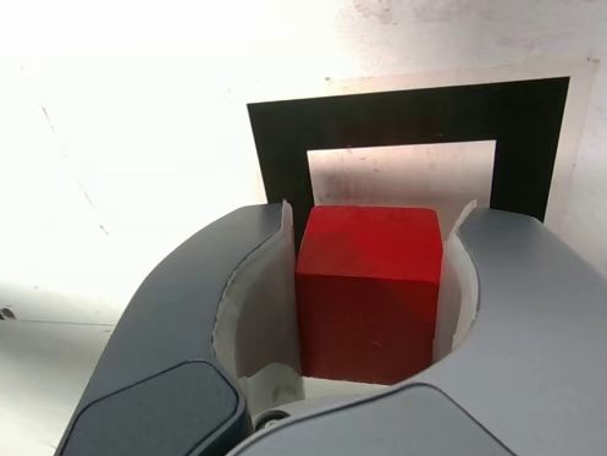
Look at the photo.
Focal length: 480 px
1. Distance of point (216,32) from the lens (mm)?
149 millimetres.
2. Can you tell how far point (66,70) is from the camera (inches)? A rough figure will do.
7 inches.
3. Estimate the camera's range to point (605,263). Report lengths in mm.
171 millimetres.
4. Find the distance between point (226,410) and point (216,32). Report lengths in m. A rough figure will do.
0.12 metres.
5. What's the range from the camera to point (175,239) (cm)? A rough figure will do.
20 centimetres.
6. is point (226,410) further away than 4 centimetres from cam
Yes.
